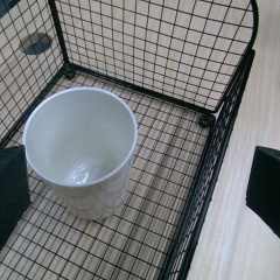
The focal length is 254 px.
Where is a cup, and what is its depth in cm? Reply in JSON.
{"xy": [80, 152], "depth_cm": 24.9}
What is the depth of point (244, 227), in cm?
23.4
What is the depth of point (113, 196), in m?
0.18
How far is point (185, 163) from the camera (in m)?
0.27
